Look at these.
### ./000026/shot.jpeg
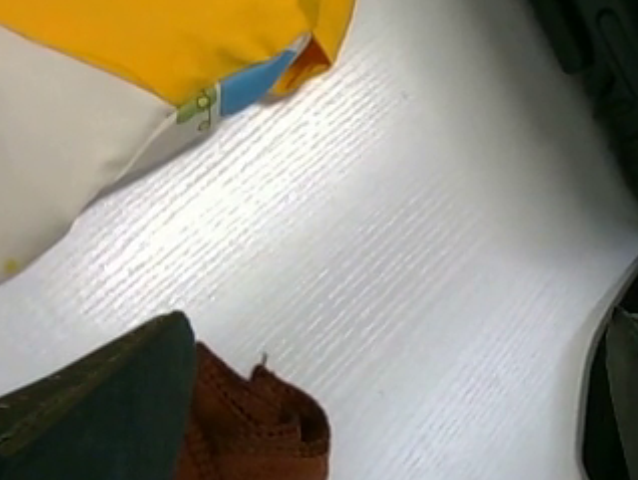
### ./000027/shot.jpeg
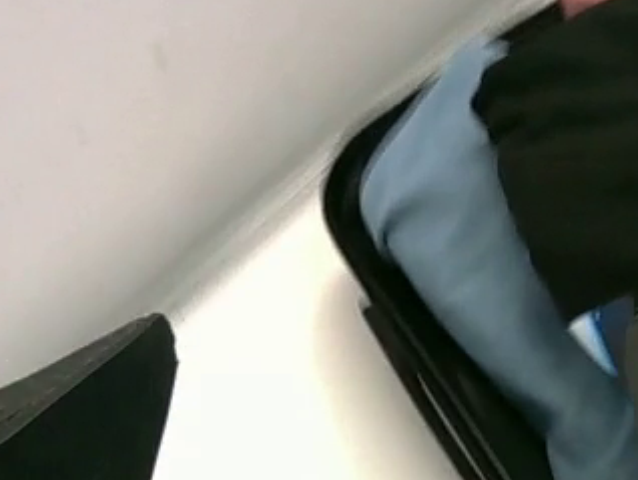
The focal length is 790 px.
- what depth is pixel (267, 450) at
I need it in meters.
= 0.517
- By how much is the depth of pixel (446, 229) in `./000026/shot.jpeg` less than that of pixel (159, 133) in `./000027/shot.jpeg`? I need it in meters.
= 0.233
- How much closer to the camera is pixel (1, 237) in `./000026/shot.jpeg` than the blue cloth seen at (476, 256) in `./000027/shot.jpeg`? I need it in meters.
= 0.110
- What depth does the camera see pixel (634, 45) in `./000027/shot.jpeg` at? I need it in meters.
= 0.323
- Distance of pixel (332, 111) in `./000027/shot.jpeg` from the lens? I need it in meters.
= 0.695
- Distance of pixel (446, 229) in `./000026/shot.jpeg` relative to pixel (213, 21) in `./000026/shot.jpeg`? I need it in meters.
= 0.153
